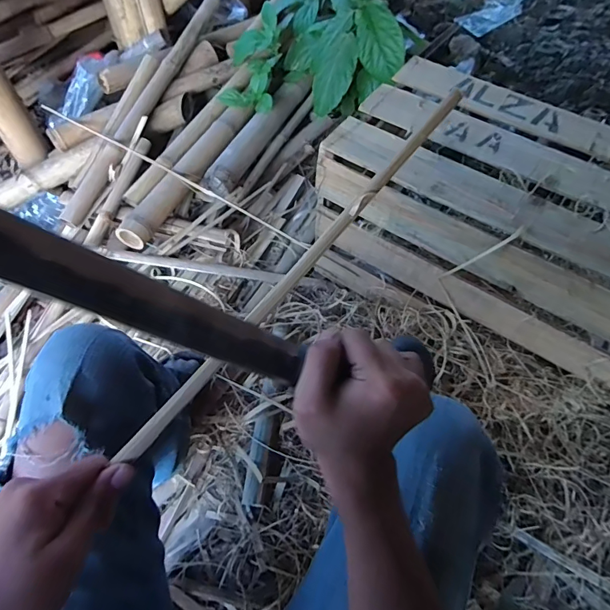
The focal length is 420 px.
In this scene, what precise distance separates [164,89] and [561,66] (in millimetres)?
1300

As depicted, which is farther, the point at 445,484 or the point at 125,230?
the point at 125,230

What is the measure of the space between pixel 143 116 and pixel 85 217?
0.304 meters

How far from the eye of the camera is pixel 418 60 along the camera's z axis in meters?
0.814

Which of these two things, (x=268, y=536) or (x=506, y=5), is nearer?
(x=268, y=536)

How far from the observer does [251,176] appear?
1077 millimetres

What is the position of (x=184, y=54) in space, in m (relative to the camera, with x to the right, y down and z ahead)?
(-0.360, -0.743, 1.177)

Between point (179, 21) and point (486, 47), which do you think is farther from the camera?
point (486, 47)

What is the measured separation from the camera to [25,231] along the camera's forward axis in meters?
0.219

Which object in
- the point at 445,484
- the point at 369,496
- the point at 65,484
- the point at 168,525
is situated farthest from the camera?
the point at 168,525

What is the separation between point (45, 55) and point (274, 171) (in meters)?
0.940

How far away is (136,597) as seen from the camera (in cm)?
41.8

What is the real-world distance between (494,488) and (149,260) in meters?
0.808

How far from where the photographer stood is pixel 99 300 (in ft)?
0.807

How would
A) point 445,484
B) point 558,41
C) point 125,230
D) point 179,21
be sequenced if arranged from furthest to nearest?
point 558,41 → point 179,21 → point 125,230 → point 445,484

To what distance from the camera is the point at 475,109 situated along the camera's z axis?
30.20 inches

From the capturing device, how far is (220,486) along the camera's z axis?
2.528 feet

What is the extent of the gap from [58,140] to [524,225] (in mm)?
1112

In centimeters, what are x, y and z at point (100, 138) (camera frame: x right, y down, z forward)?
(-54.4, -44.3, 105.6)

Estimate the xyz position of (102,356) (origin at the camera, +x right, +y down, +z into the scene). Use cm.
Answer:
(-20.0, 4.9, 40.4)

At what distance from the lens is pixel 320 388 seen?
0.272m

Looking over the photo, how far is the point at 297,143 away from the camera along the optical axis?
3.916 feet

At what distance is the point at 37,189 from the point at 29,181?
0.090ft
